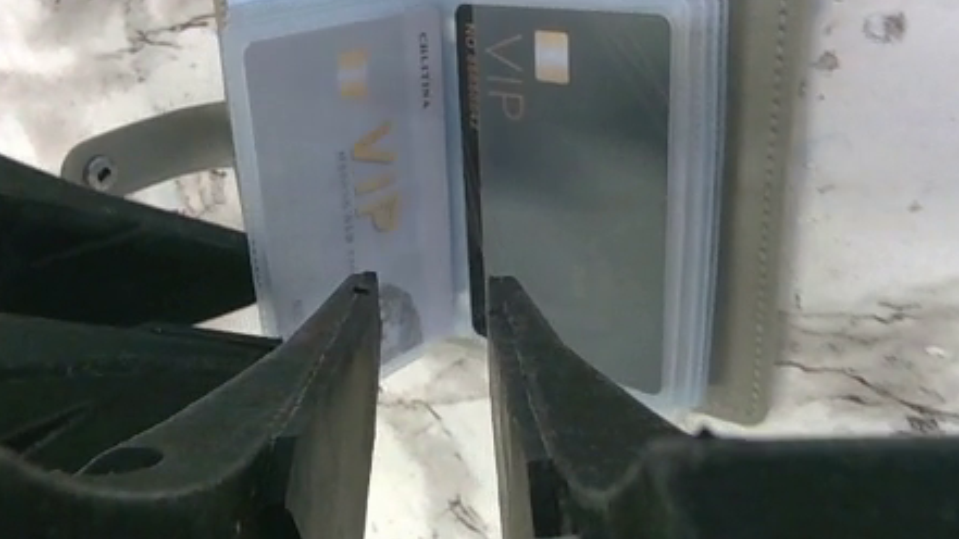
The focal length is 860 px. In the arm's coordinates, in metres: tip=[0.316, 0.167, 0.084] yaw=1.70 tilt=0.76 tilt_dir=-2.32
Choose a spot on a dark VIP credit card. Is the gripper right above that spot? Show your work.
Dark VIP credit card: at (562, 85)
Going straight down, the gripper lands at: (566, 206)
Offset right in the picture: about -0.001 m
Offset up in the picture: about 0.027 m
Picture right, in the arm's axes = (cos(yaw), sin(yaw)) = (cos(1.70), sin(1.70)) = (-0.129, 0.992)
Picture up, in the arm's axes = (-sin(yaw), cos(yaw)) = (-0.992, -0.129)
Move = offset right * picture right + offset up * picture up = -0.001 * (-0.129, 0.992) + 0.027 * (-0.992, -0.129) = (-0.027, -0.004) m
New position = tip + move = (0.316, 0.167) + (-0.027, -0.004) = (0.289, 0.163) m
Distance to move = sqrt((-0.027)^2 + (-0.004)^2) = 0.027 m
Lined up (within 0.02 m)? 0.027 >= 0.02, so no
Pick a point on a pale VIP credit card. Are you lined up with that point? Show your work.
Pale VIP credit card: at (344, 101)
Going straight down, the gripper lands at: (566, 206)
Offset right in the picture: about -0.042 m
Offset up in the picture: about 0.025 m
Picture right, in the arm's axes = (cos(yaw), sin(yaw)) = (cos(1.70), sin(1.70)) = (-0.129, 0.992)
Picture up, in the arm's axes = (-sin(yaw), cos(yaw)) = (-0.992, -0.129)
Move = offset right * picture right + offset up * picture up = -0.042 * (-0.129, 0.992) + 0.025 * (-0.992, -0.129) = (-0.019, -0.045) m
New position = tip + move = (0.316, 0.167) + (-0.019, -0.045) = (0.297, 0.122) m
Distance to move = sqrt((-0.019)^2 + (-0.045)^2) = 0.049 m
Lined up (within 0.02 m)? 0.049 >= 0.02, so no
